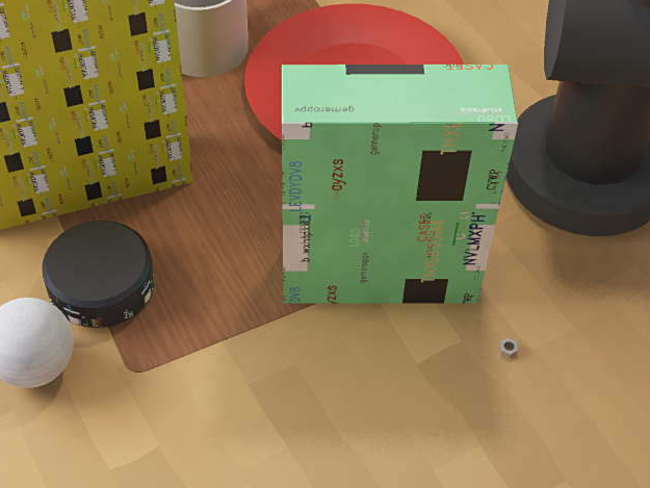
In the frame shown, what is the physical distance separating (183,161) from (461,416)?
31.3cm

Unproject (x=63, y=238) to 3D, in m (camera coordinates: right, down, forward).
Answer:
(-0.206, -0.004, 0.920)

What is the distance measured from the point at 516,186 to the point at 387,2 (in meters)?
0.265

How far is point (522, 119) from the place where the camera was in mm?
1011

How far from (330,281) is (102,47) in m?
0.245

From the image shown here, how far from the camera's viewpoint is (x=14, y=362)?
833 mm

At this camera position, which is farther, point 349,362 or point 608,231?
point 608,231

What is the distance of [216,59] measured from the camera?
3.501 feet

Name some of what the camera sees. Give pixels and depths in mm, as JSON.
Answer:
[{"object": "can", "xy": [99, 274], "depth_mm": 900}, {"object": "box", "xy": [392, 180], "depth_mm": 812}, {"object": "nut", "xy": [511, 344], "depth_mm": 909}]

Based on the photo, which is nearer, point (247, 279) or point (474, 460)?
point (474, 460)

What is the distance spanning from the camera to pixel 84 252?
0.913m

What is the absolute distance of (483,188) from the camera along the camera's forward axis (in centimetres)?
82.1

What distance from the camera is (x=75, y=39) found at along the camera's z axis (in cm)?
83.9

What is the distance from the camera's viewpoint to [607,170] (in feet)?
3.128

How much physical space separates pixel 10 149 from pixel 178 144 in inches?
5.37

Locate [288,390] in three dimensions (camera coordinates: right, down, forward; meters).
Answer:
(-0.027, 0.111, 0.883)

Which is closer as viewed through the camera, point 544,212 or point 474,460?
point 474,460

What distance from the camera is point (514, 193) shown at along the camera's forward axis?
999 millimetres
